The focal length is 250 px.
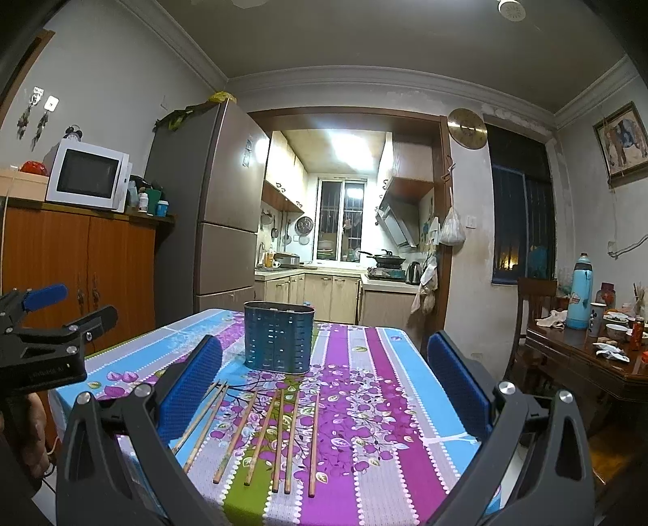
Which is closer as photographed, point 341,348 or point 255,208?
point 341,348

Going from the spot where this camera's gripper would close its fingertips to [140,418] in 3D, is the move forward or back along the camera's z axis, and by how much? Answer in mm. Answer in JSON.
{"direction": "back", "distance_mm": 81}

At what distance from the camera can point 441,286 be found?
1581mm

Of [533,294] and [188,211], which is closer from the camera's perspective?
[188,211]

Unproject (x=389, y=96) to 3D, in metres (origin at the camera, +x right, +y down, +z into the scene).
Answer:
(0.503, -1.338, 1.565)

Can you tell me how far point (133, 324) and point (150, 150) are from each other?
1.097 meters

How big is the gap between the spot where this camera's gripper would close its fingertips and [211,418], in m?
0.309

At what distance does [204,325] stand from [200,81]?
6.460 feet

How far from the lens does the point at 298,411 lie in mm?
360

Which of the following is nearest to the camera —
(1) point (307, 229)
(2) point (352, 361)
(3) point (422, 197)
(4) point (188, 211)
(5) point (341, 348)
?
(2) point (352, 361)

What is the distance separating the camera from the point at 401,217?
8.041 ft

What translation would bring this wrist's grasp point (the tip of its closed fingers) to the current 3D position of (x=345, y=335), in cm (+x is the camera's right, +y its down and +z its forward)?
(6.6, 18.7, 66.7)

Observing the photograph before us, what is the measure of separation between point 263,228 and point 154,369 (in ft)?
9.568

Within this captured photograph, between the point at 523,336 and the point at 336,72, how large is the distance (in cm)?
256.8

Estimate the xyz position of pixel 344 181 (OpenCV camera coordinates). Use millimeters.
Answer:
(321, -1412, 3899)

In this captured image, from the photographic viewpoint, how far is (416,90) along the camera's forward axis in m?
1.531

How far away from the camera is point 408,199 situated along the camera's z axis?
2.408 meters

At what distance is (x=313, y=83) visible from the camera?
164.1 centimetres

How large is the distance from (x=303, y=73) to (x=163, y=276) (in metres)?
1.861

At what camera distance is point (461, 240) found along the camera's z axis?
1.491m

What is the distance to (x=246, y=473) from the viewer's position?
8.14 inches

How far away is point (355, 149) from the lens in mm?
2828

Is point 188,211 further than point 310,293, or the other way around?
point 310,293

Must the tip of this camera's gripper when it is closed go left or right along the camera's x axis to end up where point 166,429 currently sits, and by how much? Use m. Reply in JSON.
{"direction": "left", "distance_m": 0.052}

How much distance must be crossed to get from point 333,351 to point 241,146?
3.981 ft

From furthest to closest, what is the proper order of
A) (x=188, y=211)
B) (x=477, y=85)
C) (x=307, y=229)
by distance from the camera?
(x=307, y=229), (x=477, y=85), (x=188, y=211)

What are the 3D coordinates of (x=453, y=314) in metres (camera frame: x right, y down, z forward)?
(0.889, 0.323, 1.543)
